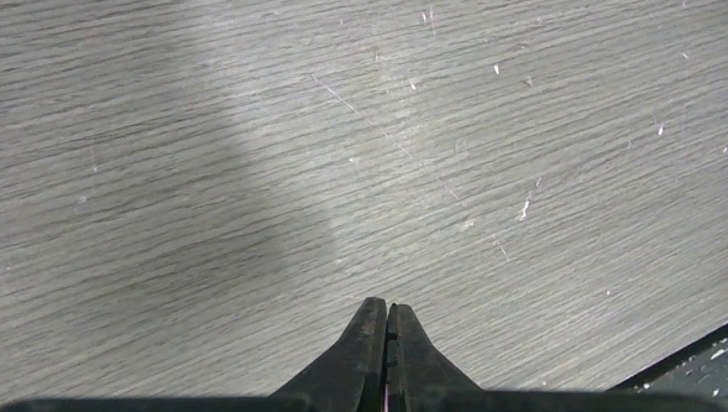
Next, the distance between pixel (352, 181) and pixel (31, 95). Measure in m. Just about 0.094m.
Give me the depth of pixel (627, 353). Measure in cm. It's about 26.5cm away.
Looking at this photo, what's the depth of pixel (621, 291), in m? About 0.251m from the camera.
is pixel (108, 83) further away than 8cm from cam Yes.
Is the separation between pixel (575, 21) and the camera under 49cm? Yes.
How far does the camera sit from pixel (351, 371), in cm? I'd estimate 9.0cm.
